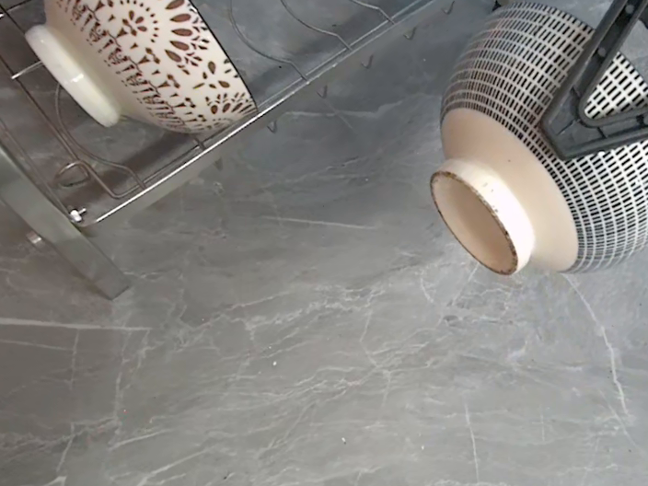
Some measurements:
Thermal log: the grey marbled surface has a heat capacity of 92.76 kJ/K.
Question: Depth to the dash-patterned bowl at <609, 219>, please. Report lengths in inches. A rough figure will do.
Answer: Depth: 8 in.

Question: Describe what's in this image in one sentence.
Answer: A dark gripper is at a bowl with a black-and-white dash pattern above a grey marbled surface, with a brown-patterned cream bowl on a metal wire rack at the upper left.

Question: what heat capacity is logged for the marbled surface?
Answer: 92.76 kJ/K

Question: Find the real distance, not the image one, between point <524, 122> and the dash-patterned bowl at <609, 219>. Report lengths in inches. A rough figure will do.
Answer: Just about 2 in.

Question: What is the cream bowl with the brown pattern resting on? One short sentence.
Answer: It is resting on the metal wire rack.

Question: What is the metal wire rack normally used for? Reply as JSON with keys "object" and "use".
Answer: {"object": "metal wire rack", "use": "holding dishes while they drain and dry"}

